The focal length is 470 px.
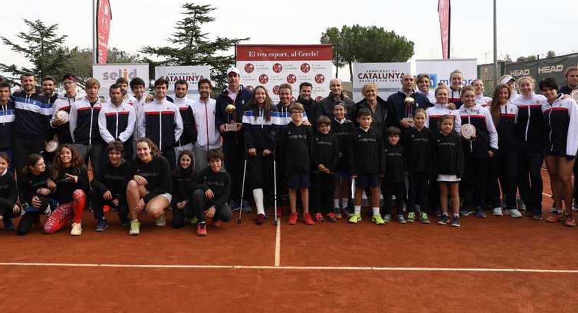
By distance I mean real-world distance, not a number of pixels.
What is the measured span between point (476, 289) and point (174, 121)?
15.8 feet

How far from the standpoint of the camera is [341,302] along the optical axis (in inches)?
153

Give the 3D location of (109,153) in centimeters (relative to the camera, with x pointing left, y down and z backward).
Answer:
(244, -4, -633)

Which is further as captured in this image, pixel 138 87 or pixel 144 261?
pixel 138 87

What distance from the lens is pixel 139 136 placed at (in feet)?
23.6

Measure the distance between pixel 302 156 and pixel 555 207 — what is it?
3.74 metres

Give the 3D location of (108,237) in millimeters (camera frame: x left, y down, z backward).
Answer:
(2278, 1017, -5892)

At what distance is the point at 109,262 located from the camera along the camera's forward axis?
4.87m

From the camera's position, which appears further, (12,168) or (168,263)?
(12,168)

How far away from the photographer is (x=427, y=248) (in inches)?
215

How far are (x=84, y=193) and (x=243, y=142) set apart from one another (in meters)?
2.40

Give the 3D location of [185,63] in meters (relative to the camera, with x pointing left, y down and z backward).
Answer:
(7.83, -7.00, -34.80)

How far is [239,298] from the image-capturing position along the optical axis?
12.9ft

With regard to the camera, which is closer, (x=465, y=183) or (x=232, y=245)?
(x=232, y=245)

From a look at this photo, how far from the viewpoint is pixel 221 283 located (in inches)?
168

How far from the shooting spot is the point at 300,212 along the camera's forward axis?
7.40 meters

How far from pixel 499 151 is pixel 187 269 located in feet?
16.0

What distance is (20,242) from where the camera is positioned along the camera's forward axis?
18.6 feet

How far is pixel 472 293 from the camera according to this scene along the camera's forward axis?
13.6ft

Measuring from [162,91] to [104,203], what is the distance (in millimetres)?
1835

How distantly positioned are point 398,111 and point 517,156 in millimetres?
1830
